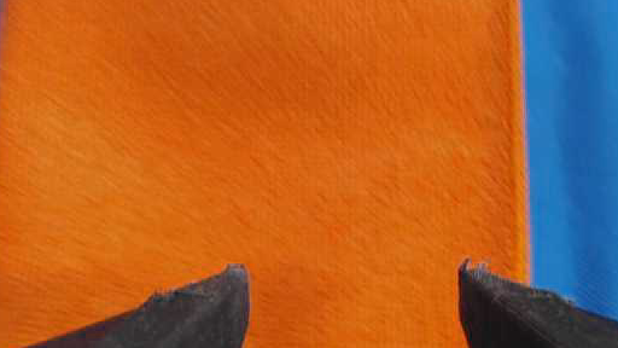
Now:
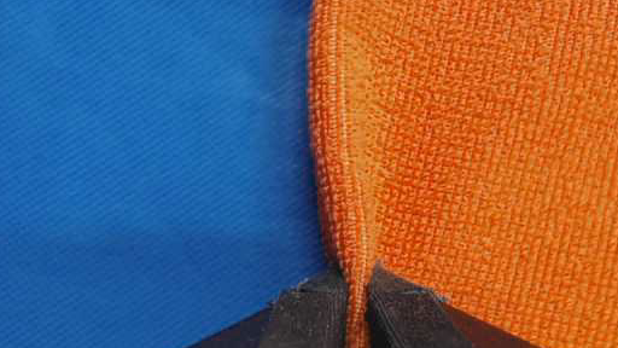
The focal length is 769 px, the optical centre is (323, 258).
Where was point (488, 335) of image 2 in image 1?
on the gripper
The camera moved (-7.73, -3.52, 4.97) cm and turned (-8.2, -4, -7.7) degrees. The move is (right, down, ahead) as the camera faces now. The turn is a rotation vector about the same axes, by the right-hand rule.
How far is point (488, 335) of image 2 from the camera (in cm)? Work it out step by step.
In image 1: it moves with the camera, so can't triangulate
Depth by eye ≈ 9.8 cm
